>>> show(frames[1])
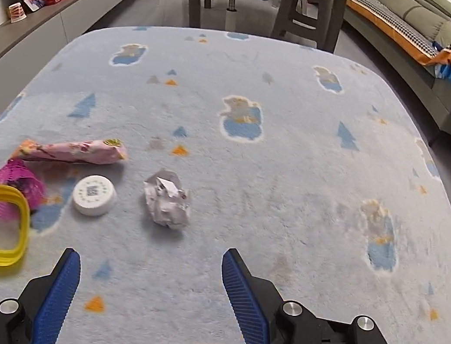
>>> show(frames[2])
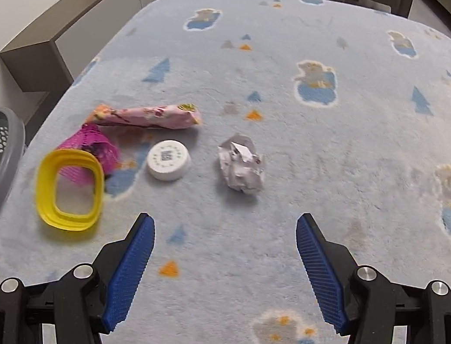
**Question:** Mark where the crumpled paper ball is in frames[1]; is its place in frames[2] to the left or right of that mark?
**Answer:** right

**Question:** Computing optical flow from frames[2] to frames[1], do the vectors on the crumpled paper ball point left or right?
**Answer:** left

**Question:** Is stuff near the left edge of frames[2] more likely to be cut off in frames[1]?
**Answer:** yes

